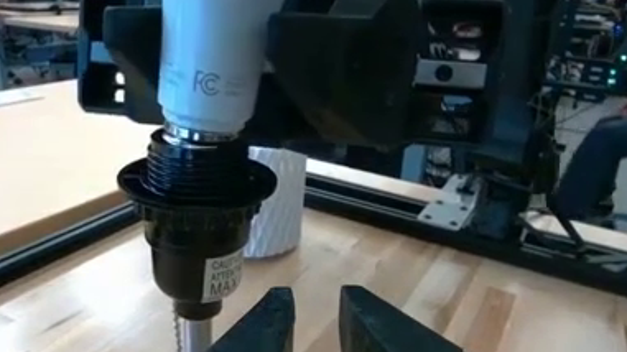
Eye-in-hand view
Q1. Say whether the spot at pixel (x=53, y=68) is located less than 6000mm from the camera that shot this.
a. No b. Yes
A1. b

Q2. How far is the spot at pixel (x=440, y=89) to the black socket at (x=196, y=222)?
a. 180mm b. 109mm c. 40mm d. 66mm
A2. b

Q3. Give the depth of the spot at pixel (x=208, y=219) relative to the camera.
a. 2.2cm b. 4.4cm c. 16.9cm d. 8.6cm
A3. c

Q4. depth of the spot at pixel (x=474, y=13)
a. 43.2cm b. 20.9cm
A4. b

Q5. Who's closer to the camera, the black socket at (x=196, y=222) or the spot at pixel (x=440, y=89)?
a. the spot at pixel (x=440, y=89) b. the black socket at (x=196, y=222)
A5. b

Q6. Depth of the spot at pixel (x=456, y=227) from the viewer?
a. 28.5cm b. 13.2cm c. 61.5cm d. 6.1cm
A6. c

